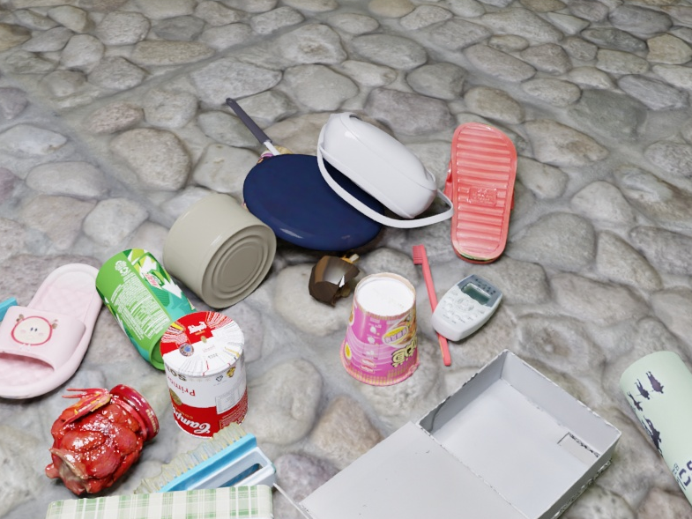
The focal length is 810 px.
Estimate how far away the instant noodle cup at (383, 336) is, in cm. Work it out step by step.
Edge pixels: (379, 272), (378, 386)
True size ≈ 13.4 cm
Size in pixels = √((379 - 378)² + (386 - 272)²) = 114 px
Depth = focal length · true size / size in pixels = 810 · 13.4 / 114 = 95.2 cm
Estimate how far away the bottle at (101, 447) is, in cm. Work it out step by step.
Edge pixels: (51, 428), (159, 428)
True size ≈ 11.2 cm
Size in pixels = 159 - 51 = 108 px
Depth = focal length · true size / size in pixels = 810 · 11.2 / 108 = 84.0 cm
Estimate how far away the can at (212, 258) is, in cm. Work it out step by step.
Edge pixels: (178, 217), (258, 286)
True size ≈ 13.4 cm
Size in pixels = √((258 - 178)² + (286 - 217)²) = 106 px
Depth = focal length · true size / size in pixels = 810 · 13.4 / 106 = 102.4 cm
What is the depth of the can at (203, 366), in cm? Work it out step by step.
Edge pixels: (203, 311), (203, 437)
True size ≈ 13.8 cm
Size in pixels = 437 - 311 = 126 px
Depth = focal length · true size / size in pixels = 810 · 13.8 / 126 = 88.7 cm
